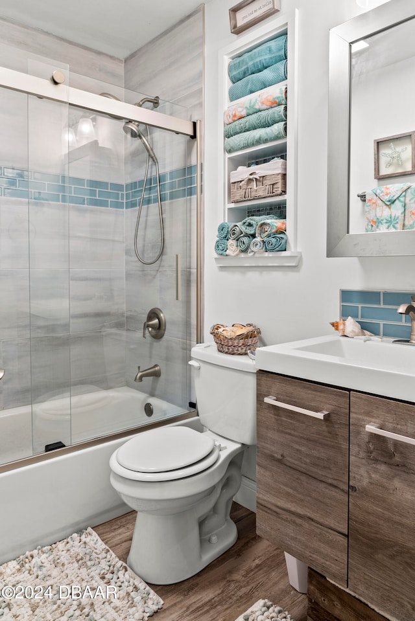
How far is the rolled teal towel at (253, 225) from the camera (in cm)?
194.9
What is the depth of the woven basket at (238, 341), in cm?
180.9
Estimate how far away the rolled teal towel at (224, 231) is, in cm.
208.2
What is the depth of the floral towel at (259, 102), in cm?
190.9
